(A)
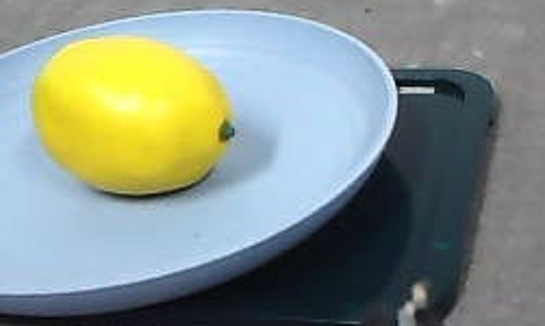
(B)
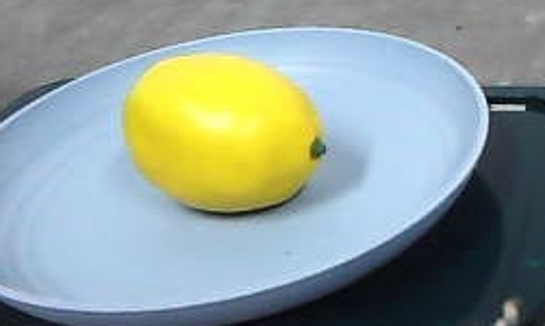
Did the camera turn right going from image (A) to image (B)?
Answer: No.
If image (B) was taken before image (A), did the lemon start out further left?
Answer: No.
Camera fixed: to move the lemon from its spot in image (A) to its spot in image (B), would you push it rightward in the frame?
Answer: Yes.
